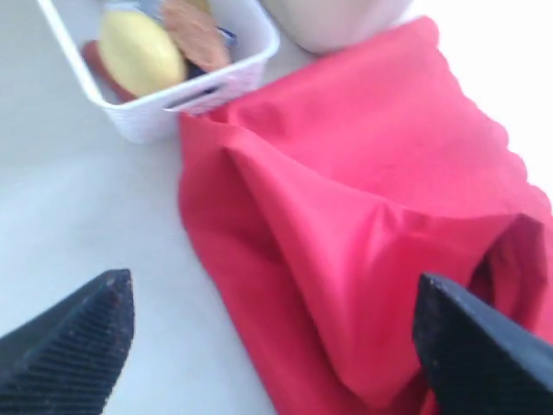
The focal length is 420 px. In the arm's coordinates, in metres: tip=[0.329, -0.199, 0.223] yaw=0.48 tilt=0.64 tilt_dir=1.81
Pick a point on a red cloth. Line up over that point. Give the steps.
Red cloth: pixel (352, 177)
Where the gripper would land: (224, 301)
Gap right in the picture ≈ 0.115 m
Gap up in the picture ≈ 0.110 m
Picture right, in the arm's axes = (cos(yaw), sin(yaw)) = (cos(0.48), sin(0.48)) = (0.887, 0.462)
Picture up, in the arm's axes = (-sin(yaw), cos(yaw)) = (-0.462, 0.887)
Move = gap right × picture right + gap up × picture up = 0.115 × (0.887, 0.462) + 0.110 × (-0.462, 0.887) = (0.051, 0.151) m
Target = tip + move = (0.329, -0.199) + (0.051, 0.151) = (0.380, -0.048) m
Length of the move = √(0.051² + 0.151²) = 0.159 m
Lined up to begin with (within 0.02 m)? 0.159 ≥ 0.02, so no
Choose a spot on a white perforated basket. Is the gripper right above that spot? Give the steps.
White perforated basket: pixel (144, 120)
Where the gripper would land: (224, 301)
Gap right in the picture ≈ -0.068 m
Gap up in the picture ≈ 0.136 m
Picture right, in the arm's axes = (cos(yaw), sin(yaw)) = (cos(0.48), sin(0.48)) = (0.887, 0.462)
Picture up, in the arm's axes = (-sin(yaw), cos(yaw)) = (-0.462, 0.887)
Move = gap right × picture right + gap up × picture up = -0.068 × (0.887, 0.462) + 0.136 × (-0.462, 0.887) = (-0.123, 0.089) m
Target = tip + move = (0.329, -0.199) + (-0.123, 0.089) = (0.206, -0.110) m
Length of the move = √((-0.123)² + 0.089²) = 0.152 m
Lined up (within 0.02 m)? 0.152 ≥ 0.02, so no
